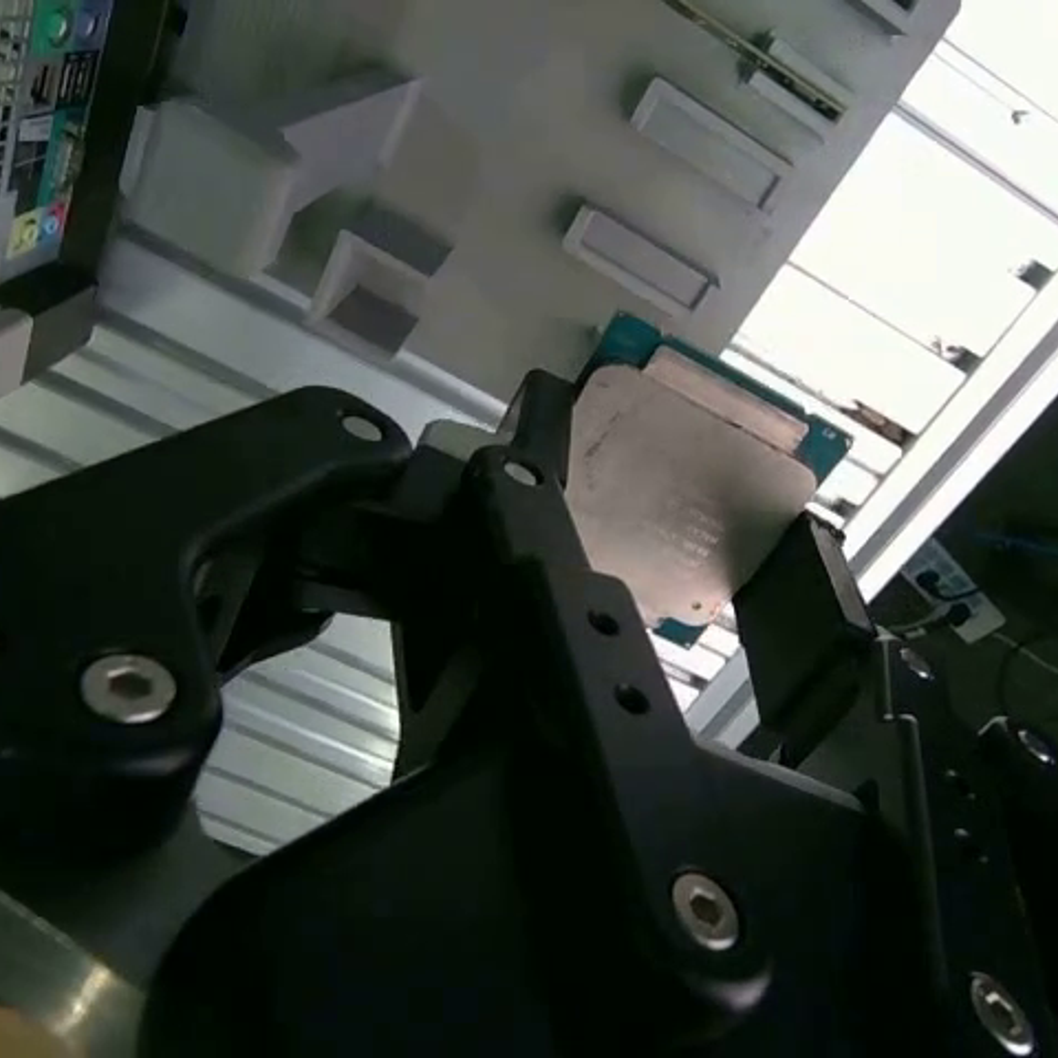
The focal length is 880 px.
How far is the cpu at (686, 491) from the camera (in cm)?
15.9
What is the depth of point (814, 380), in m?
0.353
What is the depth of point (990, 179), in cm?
31.1
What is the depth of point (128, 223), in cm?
32.9
